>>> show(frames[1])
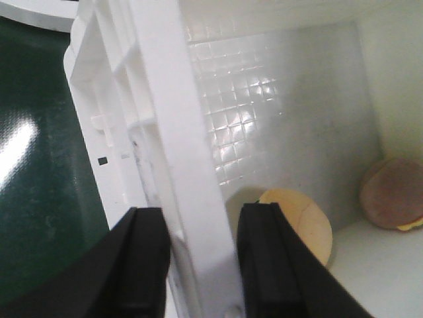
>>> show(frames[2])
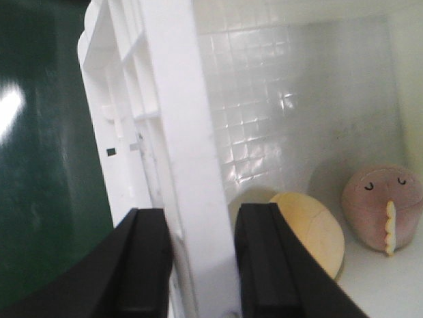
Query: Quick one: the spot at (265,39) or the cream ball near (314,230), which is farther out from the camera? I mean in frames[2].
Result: spot at (265,39)
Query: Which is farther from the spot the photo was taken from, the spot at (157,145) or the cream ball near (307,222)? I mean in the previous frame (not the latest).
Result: cream ball near (307,222)
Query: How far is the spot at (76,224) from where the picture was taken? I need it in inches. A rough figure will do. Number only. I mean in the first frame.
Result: 14
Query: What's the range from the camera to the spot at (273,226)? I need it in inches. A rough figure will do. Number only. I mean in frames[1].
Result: 4
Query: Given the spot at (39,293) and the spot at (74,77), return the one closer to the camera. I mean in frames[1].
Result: spot at (39,293)
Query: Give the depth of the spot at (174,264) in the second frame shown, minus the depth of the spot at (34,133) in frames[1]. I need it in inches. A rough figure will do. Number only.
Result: -10
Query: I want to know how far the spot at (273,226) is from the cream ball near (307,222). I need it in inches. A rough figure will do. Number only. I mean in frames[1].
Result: 10
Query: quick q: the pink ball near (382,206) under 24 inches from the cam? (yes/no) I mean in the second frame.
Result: yes
